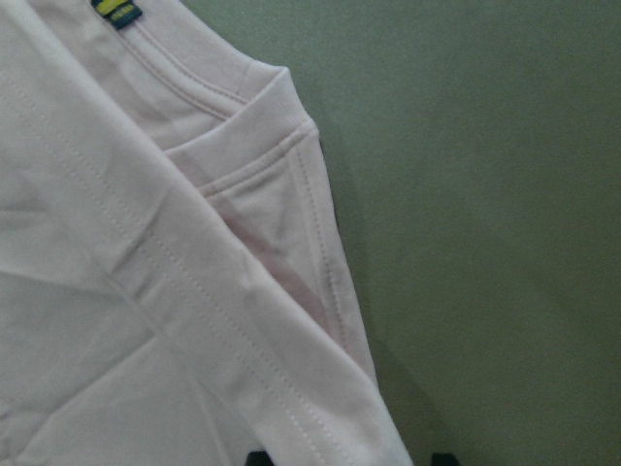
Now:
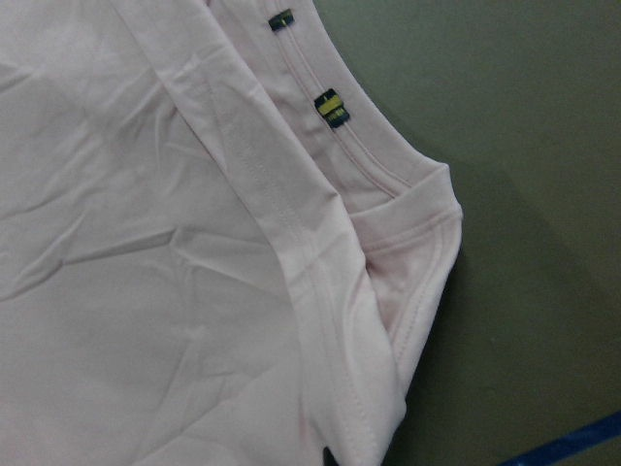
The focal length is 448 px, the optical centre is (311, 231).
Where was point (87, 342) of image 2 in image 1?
out of view
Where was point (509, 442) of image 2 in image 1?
out of view
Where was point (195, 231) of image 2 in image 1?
out of view
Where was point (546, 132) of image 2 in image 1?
out of view
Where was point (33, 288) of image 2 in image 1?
out of view
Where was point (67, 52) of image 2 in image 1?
out of view
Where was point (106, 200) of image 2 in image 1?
out of view
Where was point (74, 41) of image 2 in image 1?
out of view
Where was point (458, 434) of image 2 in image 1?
out of view
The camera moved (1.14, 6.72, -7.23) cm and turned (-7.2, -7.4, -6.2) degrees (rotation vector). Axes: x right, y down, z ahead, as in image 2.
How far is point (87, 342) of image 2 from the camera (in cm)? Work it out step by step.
Same point in image 1: out of view, so can't triangulate
Estimated depth: about 25.3 cm
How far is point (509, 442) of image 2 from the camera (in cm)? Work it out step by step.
Same point in image 1: out of view, so can't triangulate
Estimated depth: about 21.7 cm
